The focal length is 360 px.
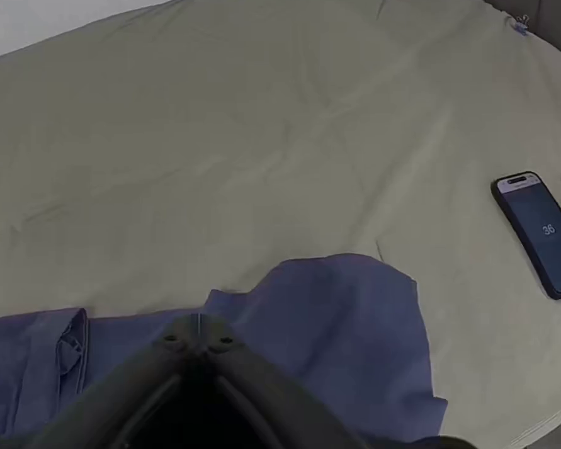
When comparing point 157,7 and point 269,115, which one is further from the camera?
point 157,7

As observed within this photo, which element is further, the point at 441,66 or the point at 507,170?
the point at 441,66

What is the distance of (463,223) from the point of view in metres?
0.345

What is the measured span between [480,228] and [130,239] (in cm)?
36.2

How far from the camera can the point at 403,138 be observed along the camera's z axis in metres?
0.416

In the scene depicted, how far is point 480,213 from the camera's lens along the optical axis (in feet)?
1.147

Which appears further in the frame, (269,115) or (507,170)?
(269,115)

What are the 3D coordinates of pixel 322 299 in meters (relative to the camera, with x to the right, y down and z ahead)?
(0.031, 0.055, 0.261)

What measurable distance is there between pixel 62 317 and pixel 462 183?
0.424 meters

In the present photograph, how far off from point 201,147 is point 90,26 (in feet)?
2.586

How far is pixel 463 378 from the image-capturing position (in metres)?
0.259

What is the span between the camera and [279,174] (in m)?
0.397

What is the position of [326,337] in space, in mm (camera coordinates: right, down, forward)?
(34, 79, 245)

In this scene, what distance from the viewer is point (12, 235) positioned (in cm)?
35.1

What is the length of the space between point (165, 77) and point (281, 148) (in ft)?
0.946

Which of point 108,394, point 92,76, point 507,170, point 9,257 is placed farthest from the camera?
point 92,76

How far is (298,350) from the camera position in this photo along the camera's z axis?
0.240 meters

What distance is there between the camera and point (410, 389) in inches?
8.62

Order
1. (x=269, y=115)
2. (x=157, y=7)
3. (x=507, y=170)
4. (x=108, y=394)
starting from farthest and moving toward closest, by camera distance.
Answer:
1. (x=157, y=7)
2. (x=269, y=115)
3. (x=507, y=170)
4. (x=108, y=394)

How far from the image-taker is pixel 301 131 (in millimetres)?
436

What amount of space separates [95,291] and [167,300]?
0.246ft

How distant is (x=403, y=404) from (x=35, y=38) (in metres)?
1.355

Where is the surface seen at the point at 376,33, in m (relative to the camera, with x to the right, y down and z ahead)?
(0.190, -0.336, 0.584)
